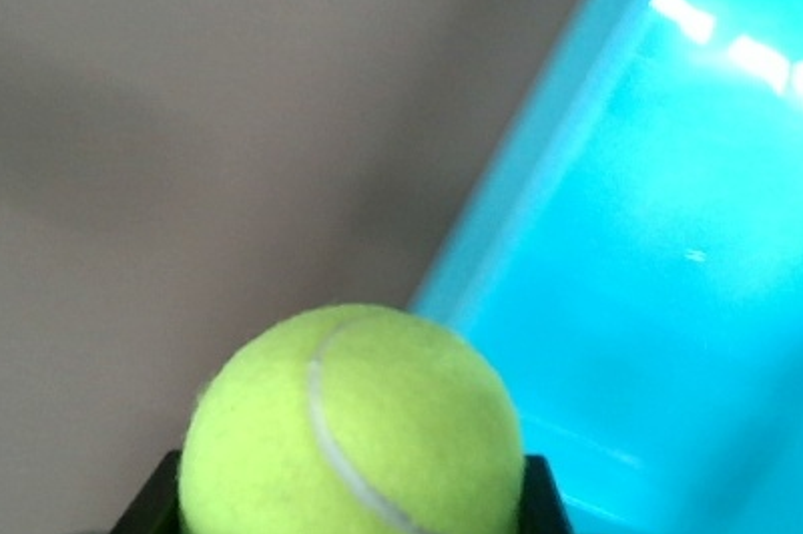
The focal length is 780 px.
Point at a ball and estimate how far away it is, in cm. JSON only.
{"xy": [352, 464], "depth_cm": 11.0}
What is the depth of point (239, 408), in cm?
11.9
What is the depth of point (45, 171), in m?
0.336
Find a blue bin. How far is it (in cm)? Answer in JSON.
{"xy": [743, 259], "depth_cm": 36.2}
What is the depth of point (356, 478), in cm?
10.9
